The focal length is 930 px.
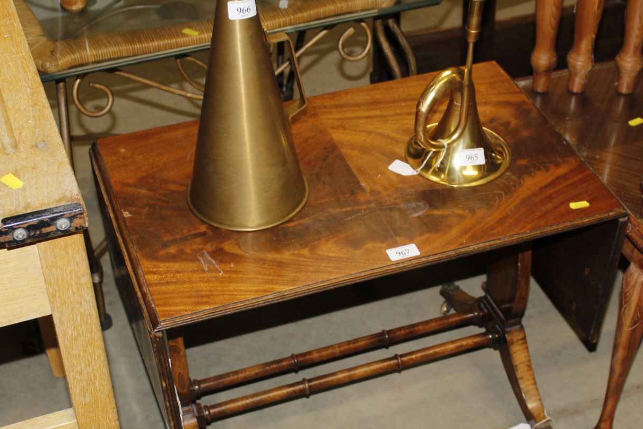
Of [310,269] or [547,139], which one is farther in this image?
[547,139]

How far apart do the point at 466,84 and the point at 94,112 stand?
2.83ft

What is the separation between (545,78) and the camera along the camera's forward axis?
6.70 ft

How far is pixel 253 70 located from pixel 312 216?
31cm

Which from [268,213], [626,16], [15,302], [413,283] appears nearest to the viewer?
[15,302]

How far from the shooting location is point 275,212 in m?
1.54

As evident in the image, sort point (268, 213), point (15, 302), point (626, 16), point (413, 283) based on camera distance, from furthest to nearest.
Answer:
1. point (413, 283)
2. point (626, 16)
3. point (268, 213)
4. point (15, 302)

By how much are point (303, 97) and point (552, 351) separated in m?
1.03

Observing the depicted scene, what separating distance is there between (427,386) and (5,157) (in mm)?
1211

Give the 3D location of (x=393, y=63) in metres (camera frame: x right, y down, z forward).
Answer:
(0.17, -0.36, 2.23)

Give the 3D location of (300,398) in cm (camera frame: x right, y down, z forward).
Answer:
(-5, 42, 212)

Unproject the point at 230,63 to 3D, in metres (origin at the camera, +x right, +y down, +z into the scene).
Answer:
(-0.13, -0.22, 1.36)

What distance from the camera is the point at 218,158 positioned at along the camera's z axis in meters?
1.46

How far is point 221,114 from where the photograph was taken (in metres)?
1.42

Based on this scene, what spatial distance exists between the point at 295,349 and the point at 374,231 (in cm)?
78

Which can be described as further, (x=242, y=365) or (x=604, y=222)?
(x=242, y=365)

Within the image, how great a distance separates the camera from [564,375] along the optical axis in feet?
7.14

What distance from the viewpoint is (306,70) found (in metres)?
3.16

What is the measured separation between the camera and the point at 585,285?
1.82m

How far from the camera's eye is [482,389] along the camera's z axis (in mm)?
2148

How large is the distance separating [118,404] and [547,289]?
1.00 meters

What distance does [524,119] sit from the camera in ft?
5.90
